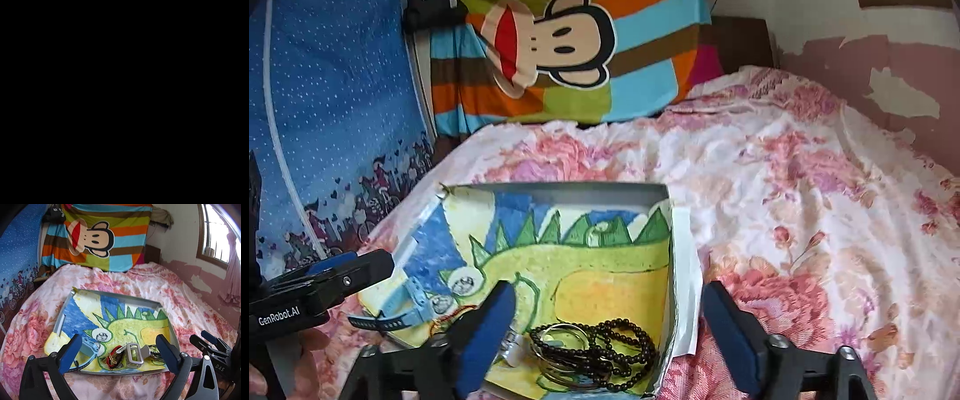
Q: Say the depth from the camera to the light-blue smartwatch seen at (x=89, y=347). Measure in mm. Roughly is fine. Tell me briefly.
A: Approximately 175 millimeters.
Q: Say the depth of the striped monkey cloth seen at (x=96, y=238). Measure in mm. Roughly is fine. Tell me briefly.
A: Approximately 1003 millimeters.
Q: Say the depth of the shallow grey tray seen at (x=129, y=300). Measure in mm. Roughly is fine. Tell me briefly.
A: Approximately 350 millimeters.
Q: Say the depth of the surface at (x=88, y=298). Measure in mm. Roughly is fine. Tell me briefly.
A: Approximately 316 millimeters.
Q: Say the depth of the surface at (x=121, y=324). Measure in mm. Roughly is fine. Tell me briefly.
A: Approximately 286 millimeters.
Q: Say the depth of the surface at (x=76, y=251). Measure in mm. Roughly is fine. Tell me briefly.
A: Approximately 870 millimeters.
